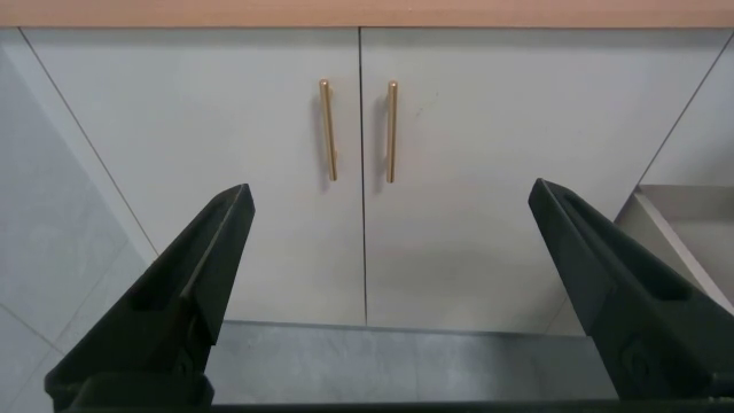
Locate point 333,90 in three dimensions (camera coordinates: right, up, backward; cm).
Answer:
(-3.3, 13.9, -42.4)

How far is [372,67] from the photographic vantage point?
40.4 cm

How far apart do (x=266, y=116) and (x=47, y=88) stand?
0.833ft

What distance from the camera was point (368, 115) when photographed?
1.463ft

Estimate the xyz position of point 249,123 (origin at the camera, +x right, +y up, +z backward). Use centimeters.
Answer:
(-13.8, 10.9, -45.7)

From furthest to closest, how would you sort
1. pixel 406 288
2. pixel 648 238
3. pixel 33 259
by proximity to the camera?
pixel 406 288 → pixel 648 238 → pixel 33 259

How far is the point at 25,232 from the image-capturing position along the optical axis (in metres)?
0.44

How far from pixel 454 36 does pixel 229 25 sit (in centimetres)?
22.7

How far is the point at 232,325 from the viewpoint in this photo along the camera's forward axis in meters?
0.90

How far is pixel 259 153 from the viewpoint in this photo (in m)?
0.49

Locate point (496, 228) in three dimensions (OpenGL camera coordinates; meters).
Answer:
(0.208, -0.025, -0.582)

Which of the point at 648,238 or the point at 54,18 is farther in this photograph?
the point at 648,238

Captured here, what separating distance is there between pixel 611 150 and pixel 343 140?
0.35 metres

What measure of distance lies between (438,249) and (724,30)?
16.57 inches

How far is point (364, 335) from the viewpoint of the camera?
888 mm

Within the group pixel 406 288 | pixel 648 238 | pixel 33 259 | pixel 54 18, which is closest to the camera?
pixel 54 18

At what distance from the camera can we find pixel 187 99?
437 mm

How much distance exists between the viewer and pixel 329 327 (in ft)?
2.95

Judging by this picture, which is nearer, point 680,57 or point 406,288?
point 680,57

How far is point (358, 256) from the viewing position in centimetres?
62.8

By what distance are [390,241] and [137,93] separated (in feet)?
1.30

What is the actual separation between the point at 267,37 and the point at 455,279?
0.49 m

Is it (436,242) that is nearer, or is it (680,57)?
(680,57)
